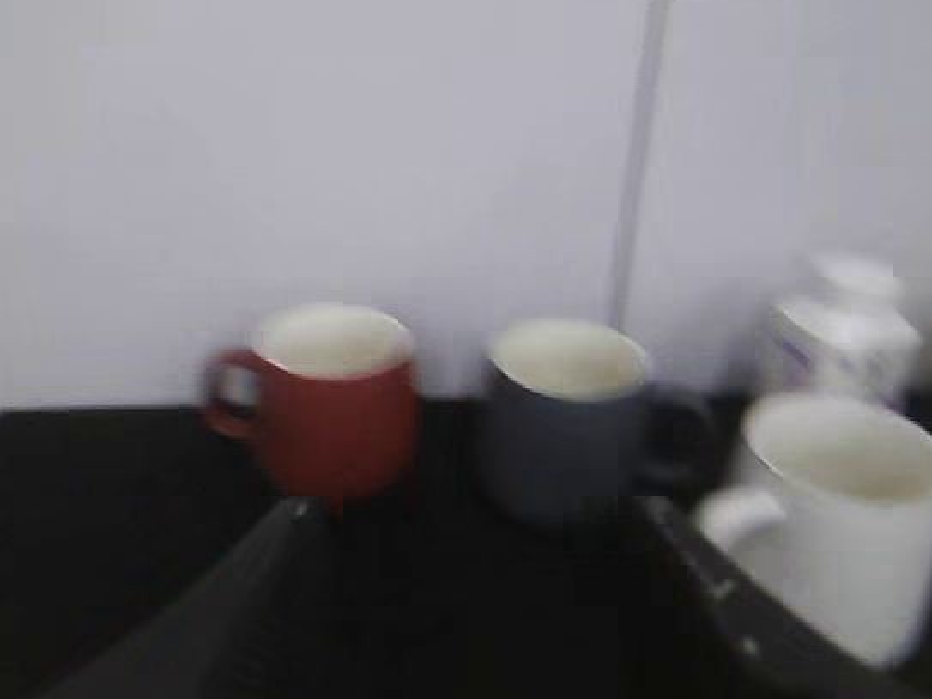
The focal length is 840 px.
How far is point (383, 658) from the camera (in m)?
0.334
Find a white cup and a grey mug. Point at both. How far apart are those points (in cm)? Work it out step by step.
White cup: at (836, 514), depth ≈ 30.5 cm
Grey mug: at (574, 406), depth ≈ 40.2 cm
Difference across the image ≈ 8.5 cm
Depth difference = 40.2 - 30.5 = 9.7 cm
Distance = √(difference across the image² + depth difference²) = √(8.5² + 9.7²) = 12.9 cm
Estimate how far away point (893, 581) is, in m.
0.322
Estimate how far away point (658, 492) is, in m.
0.430
